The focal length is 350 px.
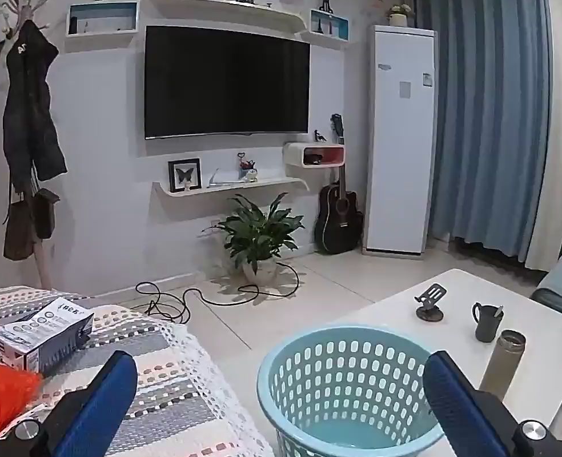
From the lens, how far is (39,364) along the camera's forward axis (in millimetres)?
266

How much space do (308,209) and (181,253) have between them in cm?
100.3

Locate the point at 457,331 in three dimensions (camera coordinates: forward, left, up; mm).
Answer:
(953, -546, -306)

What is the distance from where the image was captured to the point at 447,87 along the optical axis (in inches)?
94.52

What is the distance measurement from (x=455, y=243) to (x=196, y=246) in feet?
6.871

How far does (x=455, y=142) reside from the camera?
2.489m

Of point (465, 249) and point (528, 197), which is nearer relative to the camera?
point (528, 197)

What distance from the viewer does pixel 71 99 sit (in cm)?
151.3

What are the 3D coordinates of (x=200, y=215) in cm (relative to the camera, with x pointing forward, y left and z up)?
(211.5, 49.3, 8.3)

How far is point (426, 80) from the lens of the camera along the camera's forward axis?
222.1 centimetres

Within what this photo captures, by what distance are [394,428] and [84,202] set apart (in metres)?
1.790

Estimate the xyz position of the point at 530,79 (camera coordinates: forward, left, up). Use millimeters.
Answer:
(1832, -1713, 1091)

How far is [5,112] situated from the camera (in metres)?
1.033

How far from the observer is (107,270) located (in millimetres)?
1839

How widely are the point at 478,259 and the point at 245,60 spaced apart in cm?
230.2

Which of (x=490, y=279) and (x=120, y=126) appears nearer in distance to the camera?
(x=120, y=126)

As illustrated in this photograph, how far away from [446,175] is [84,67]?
102.45 inches

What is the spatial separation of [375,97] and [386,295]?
1.388 metres

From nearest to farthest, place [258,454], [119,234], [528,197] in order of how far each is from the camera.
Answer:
[258,454]
[119,234]
[528,197]

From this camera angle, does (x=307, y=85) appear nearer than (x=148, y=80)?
No

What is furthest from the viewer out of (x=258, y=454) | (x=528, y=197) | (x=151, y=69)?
(x=528, y=197)

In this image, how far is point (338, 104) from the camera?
2538mm

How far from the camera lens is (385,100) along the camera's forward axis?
7.688 ft
